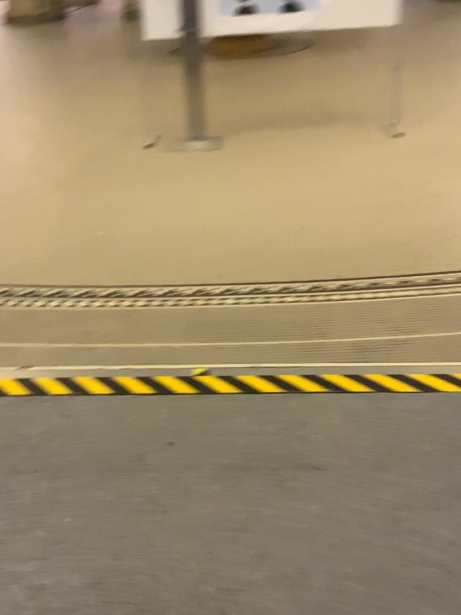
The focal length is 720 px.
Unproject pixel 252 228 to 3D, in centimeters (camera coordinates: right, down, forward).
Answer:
(11, -40, 366)

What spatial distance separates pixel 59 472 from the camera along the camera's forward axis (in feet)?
6.69

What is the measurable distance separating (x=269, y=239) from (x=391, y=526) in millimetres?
1932

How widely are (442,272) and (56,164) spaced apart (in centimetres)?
285

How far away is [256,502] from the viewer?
1903mm

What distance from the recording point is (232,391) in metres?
2.37

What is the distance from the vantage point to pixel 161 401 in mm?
2337

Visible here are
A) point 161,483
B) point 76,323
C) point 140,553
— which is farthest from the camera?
point 76,323

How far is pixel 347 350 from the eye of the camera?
258cm

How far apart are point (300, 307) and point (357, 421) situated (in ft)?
2.53

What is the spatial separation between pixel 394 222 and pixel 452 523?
2.10 m

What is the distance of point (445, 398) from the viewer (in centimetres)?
229

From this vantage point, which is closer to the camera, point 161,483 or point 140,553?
point 140,553

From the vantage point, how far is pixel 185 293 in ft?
9.96

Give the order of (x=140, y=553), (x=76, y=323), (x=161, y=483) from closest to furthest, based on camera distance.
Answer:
(x=140, y=553) → (x=161, y=483) → (x=76, y=323)

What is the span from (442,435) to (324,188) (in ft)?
7.72

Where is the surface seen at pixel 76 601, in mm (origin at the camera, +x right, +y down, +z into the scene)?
(-347, 661, 1643)

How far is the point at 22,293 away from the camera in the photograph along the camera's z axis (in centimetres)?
309

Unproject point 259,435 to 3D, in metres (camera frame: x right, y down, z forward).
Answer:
(0.09, 0.38, 2.16)

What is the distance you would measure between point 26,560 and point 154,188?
9.54ft

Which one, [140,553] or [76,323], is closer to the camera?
[140,553]

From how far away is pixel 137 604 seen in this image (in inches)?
64.2
